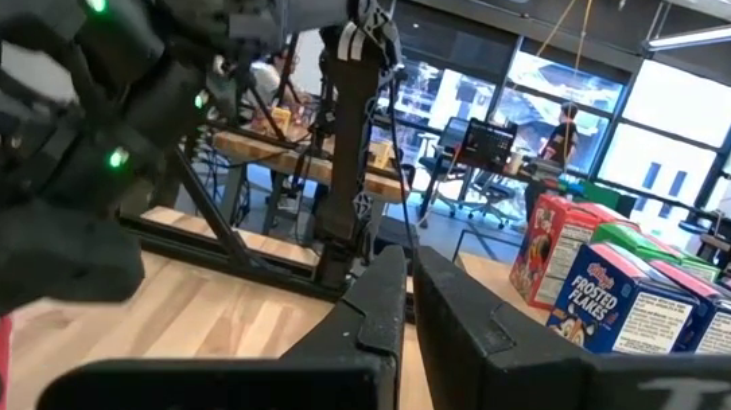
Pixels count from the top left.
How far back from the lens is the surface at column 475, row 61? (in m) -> About 4.39 meters
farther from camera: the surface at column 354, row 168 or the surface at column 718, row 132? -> The surface at column 718, row 132
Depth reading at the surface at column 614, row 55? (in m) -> About 4.24 meters
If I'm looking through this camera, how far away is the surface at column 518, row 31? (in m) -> About 4.28 meters
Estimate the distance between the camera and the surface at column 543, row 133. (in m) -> About 4.49 meters
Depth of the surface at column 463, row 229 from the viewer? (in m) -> About 4.19 meters
